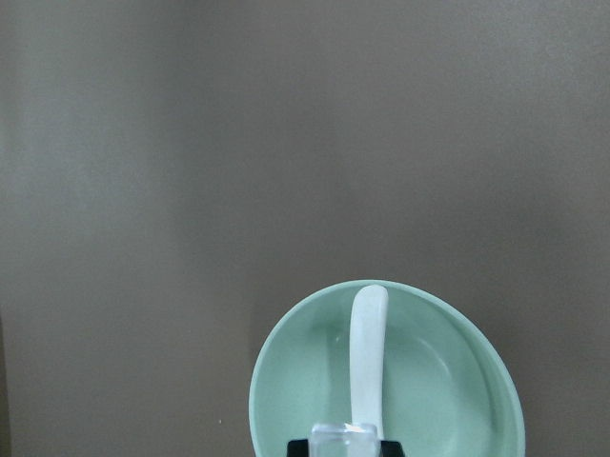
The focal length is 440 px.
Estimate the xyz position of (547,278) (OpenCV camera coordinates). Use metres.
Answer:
(0.133, 0.028, 0.243)

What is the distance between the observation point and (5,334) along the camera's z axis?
391 millimetres

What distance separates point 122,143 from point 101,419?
0.221 metres

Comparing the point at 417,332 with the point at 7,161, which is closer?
the point at 417,332

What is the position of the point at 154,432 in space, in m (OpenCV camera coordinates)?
(-0.111, 0.151, 0.323)

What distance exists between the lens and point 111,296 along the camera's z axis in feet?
1.157

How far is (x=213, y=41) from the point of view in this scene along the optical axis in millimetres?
346

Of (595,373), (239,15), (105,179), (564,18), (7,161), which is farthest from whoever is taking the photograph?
(7,161)

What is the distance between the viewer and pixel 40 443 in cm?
36.1

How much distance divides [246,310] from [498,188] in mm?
182

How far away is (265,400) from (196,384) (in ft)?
0.310

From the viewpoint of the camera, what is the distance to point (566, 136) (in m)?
0.248

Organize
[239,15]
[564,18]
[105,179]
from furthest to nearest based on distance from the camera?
[105,179], [239,15], [564,18]

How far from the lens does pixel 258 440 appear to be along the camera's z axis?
0.232 metres

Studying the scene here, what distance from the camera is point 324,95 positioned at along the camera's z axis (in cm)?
30.6

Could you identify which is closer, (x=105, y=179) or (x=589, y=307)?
(x=589, y=307)

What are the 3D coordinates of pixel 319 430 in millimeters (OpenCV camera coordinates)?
(4, 66, 142)

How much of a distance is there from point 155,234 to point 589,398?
30.1cm

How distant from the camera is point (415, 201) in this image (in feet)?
0.901

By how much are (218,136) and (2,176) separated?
0.785 ft

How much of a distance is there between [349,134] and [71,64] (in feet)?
0.915

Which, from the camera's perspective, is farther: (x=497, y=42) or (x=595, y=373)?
(x=497, y=42)

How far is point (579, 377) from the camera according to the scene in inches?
9.14
